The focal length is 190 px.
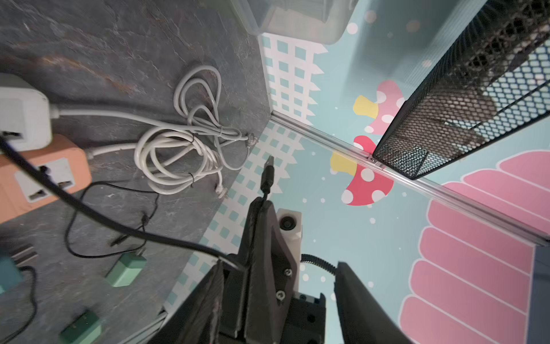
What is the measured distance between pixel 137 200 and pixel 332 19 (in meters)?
0.364

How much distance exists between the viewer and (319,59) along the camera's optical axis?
46.9cm

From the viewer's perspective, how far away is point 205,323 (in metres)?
0.077

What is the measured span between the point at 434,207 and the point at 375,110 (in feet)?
1.326

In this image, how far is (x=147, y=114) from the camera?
27.3cm

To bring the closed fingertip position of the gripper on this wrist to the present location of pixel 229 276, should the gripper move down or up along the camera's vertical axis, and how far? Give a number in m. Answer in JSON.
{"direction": "down", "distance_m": 0.019}

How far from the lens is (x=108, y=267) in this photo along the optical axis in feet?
1.056

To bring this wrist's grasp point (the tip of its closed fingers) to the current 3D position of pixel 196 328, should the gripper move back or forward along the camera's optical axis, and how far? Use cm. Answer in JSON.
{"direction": "back", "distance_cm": 2.9}

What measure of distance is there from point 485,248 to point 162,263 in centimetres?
94.1

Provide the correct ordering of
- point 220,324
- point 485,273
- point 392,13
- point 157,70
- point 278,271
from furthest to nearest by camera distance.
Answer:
point 485,273 > point 392,13 > point 157,70 > point 278,271 > point 220,324

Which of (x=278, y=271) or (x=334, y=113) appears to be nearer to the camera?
(x=278, y=271)

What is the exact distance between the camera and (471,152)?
232mm

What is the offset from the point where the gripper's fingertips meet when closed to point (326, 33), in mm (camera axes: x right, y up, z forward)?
(49, 175, 97)

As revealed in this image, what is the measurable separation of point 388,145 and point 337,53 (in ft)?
0.773

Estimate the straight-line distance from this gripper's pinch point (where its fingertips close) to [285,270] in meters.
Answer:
0.069

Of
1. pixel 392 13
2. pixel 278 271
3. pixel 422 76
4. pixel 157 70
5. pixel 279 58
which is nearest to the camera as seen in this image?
pixel 278 271

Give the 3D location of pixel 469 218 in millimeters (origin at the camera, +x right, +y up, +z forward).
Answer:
(635, -159, 633)

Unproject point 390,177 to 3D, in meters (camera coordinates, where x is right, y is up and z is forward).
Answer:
(0.410, -0.036, 0.694)

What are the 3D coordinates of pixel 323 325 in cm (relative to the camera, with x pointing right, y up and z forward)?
(3.7, -11.9, 15.4)

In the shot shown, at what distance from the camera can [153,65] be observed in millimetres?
252

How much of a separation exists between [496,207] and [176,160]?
2.986 feet

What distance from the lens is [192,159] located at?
0.405 m

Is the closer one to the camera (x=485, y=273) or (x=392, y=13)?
(x=392, y=13)

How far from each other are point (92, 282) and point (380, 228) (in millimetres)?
720

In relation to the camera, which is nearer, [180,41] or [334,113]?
[180,41]

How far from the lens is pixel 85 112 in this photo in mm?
196

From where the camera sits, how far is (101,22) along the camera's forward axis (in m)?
0.189
